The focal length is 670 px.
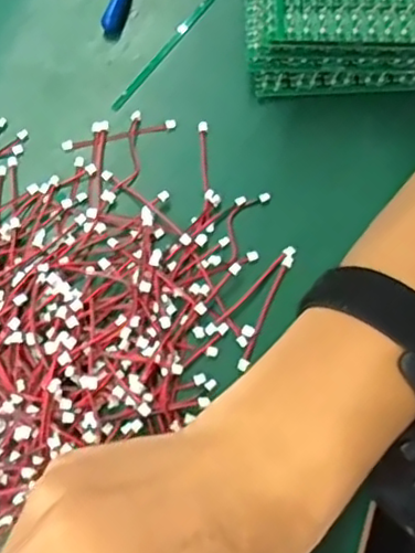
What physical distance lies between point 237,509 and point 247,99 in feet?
0.676

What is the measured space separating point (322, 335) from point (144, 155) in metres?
0.139

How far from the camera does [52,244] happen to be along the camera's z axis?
318 millimetres

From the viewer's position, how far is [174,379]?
303 mm

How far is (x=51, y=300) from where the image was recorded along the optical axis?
30.5 cm

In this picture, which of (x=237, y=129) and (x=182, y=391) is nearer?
(x=182, y=391)

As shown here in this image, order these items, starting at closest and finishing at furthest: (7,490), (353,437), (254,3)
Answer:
(353,437)
(7,490)
(254,3)

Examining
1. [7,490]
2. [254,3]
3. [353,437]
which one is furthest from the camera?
[254,3]

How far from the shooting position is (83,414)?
0.973 feet

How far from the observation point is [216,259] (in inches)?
12.56

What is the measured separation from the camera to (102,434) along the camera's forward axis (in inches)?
11.75

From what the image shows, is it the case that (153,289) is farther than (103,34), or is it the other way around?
(103,34)

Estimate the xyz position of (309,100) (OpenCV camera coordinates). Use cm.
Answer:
(5.4, -9.2, 34.7)

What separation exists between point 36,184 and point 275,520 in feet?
0.627

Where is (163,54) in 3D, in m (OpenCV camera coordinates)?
(-0.023, -0.117, 0.343)

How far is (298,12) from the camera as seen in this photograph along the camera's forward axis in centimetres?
30.3

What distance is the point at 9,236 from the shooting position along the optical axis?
31.6cm

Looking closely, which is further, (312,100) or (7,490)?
(312,100)

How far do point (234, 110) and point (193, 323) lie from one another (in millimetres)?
112

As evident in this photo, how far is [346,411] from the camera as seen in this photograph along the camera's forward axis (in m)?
0.238

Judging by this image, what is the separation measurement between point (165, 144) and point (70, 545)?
0.668 ft

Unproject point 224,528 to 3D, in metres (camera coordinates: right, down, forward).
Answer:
(0.005, 0.075, 0.212)

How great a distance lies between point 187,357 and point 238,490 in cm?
9.9
